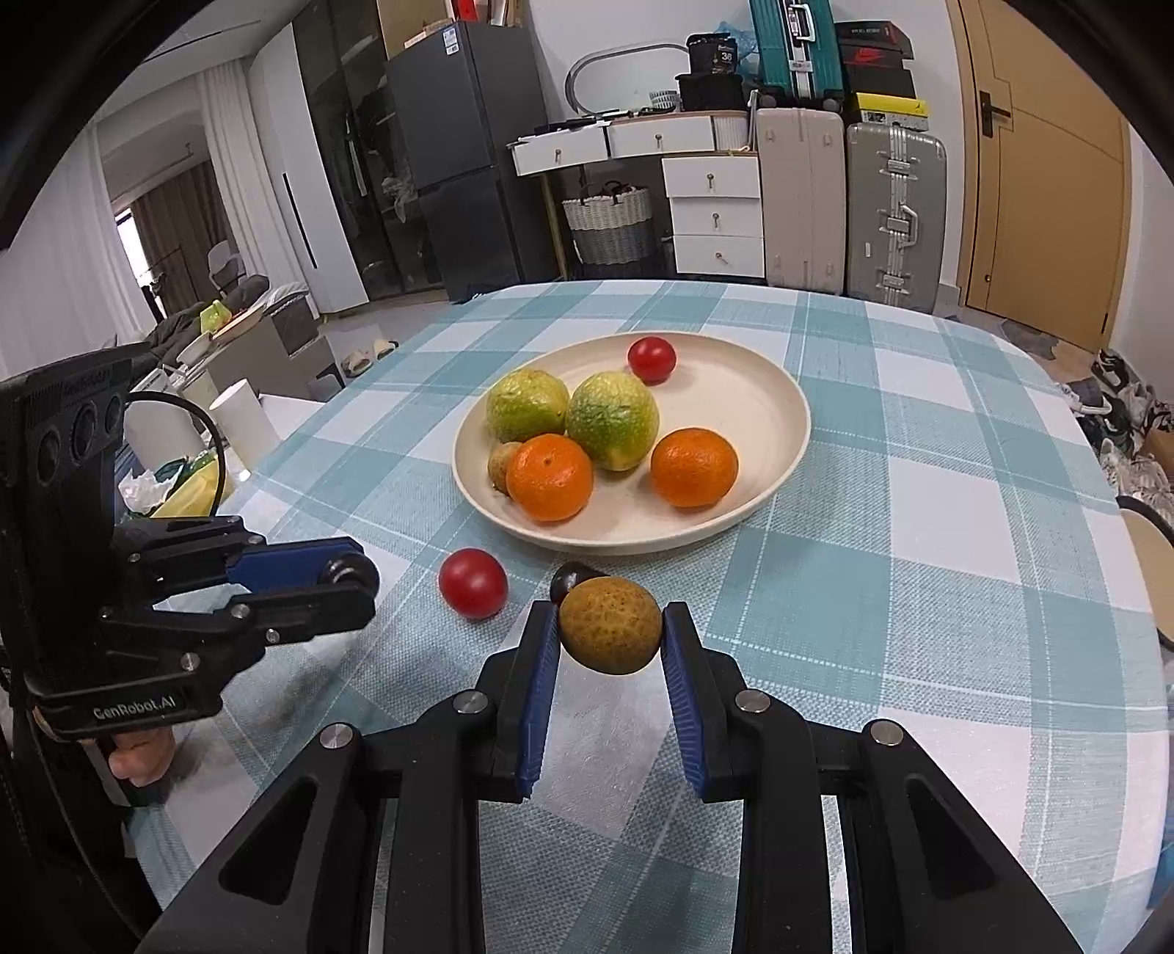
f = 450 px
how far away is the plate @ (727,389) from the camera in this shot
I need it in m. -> approximately 0.288 metres
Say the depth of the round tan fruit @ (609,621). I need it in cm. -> approximately 11.2 centimetres
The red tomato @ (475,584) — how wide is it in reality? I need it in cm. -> approximately 3.2 centimetres
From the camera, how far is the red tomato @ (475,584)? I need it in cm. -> approximately 18.2 centimetres
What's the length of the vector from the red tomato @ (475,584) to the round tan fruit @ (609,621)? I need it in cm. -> approximately 9.0 centimetres
